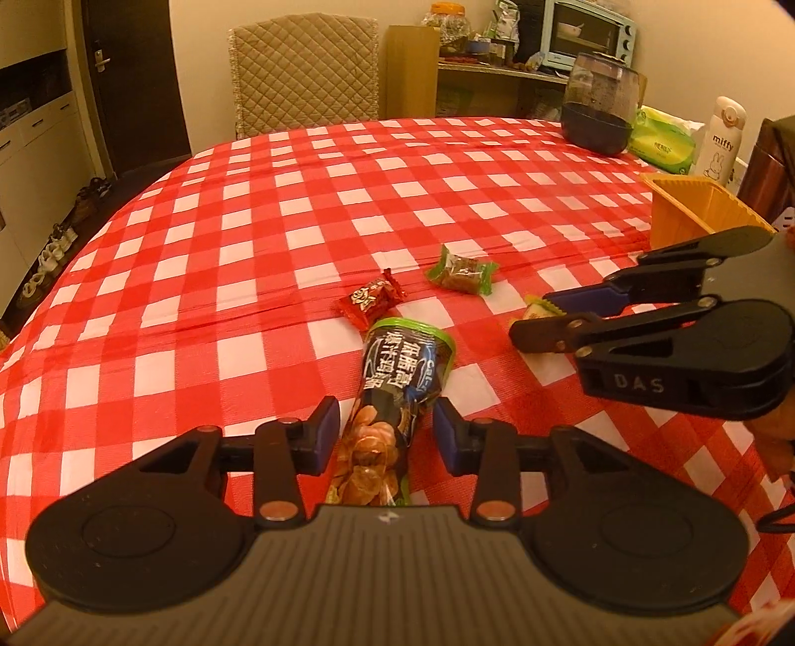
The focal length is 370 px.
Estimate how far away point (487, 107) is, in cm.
125.7
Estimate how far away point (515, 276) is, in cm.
24.7
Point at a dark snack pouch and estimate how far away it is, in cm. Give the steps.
Location: (453, 272)
Edges: (436, 263), (491, 282)
Span in pixels = √((491 − 436)² + (282 − 263)²) = 58 px
True span ≈ 3.7 cm
Distance from the camera = focal length × true span / span in pixels = 370 × 3.7 / 58 = 23.6 cm
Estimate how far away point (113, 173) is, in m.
2.192
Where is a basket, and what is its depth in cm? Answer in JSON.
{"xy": [677, 202], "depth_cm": 22.3}
